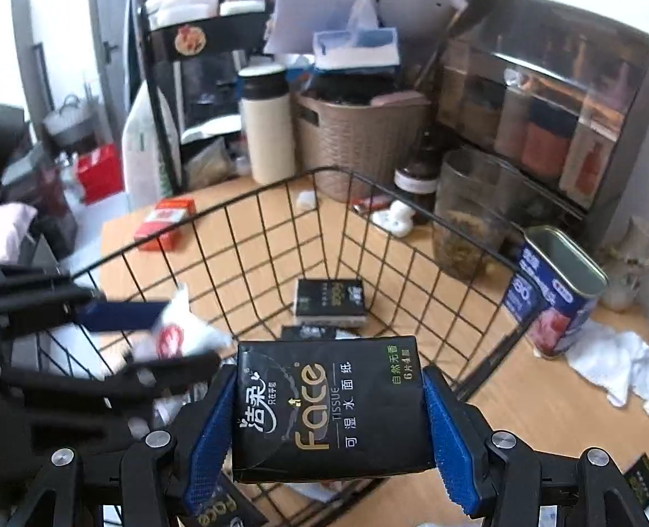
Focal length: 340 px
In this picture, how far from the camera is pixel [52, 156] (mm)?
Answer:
1939 mm.
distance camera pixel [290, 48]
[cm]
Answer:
38.0 cm.
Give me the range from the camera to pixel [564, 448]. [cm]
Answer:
20.2 cm.
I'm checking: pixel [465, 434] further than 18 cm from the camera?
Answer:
No.
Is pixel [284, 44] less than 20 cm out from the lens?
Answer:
No.
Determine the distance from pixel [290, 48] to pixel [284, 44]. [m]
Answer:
0.011 m.
